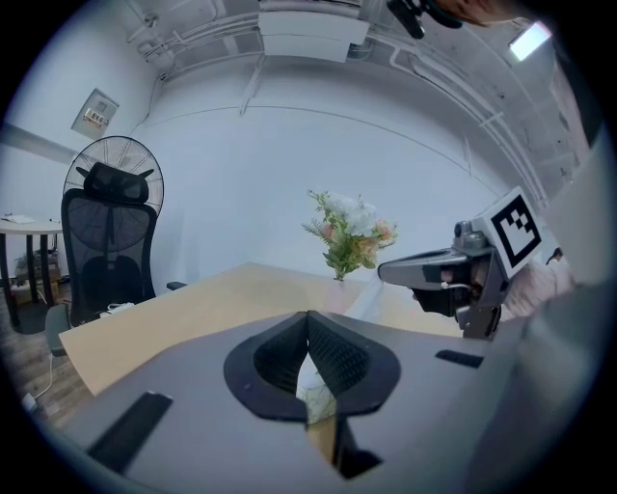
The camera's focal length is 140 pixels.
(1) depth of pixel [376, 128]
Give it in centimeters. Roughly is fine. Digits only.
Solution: 104
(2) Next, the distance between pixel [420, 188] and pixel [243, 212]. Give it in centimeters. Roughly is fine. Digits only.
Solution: 151
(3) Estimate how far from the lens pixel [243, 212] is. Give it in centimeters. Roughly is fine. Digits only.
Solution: 102
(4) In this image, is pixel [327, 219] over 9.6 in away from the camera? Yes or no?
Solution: Yes.
